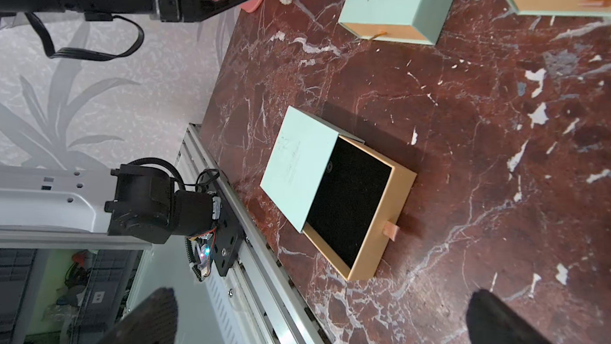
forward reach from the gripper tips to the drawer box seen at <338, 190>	0.153 metres.
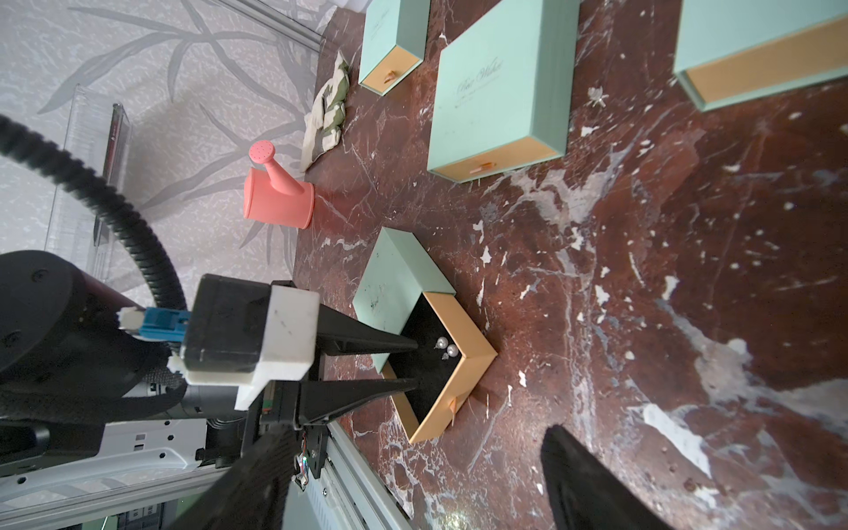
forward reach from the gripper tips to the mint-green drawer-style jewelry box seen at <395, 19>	0.319 metres.
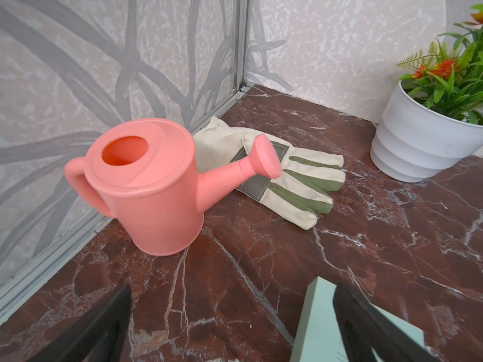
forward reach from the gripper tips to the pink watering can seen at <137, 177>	0.085 metres.
